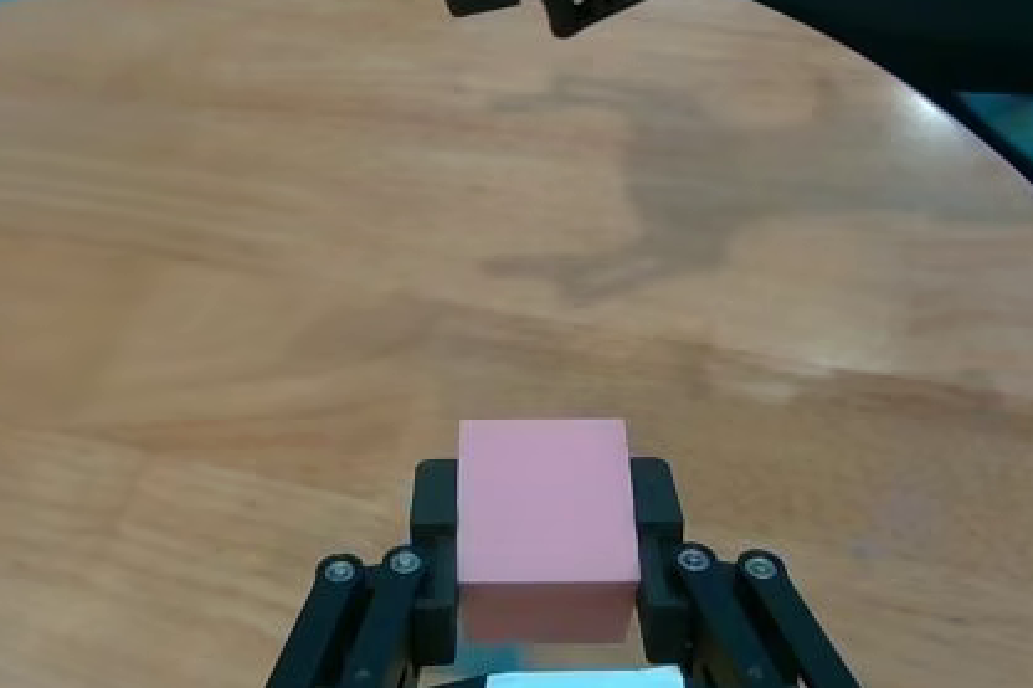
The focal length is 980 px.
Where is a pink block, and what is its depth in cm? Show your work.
Position in the image: (547, 530)
Endpoints: (547, 420), (547, 642)
Span in pixels = 642 - 420 = 222 px
Actual span ≈ 3.7 cm
Distance = focal length * actual span / span in pixels = 980 * 3.7 / 222 = 16.3 cm
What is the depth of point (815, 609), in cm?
25.6
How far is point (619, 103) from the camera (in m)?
0.40
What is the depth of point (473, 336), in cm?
32.5
